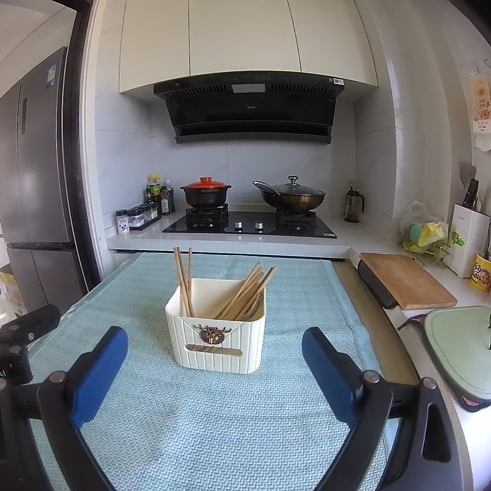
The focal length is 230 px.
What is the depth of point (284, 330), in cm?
48.7
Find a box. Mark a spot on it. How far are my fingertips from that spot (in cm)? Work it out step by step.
Where the fingertips would meet: pixel (215, 325), depth: about 12.9 cm
Box: pixel (237, 353), depth: about 36.1 cm
Forward = object depth - fingertip depth = 36.1 - 12.9 = 23.2 cm
Right of the fingertips: about 3.8 cm
Down from the fingertips: about 11.6 cm
Distance = sqrt(forward^2 + right^2 + down^2) = sqrt(23.2^2 + 3.8^2 + 11.6^2) = 26.2 cm
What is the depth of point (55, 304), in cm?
119.4
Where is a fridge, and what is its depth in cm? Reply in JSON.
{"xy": [46, 258], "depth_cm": 105.7}
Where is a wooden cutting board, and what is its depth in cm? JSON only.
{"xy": [405, 278], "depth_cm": 48.0}
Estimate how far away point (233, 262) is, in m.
0.821
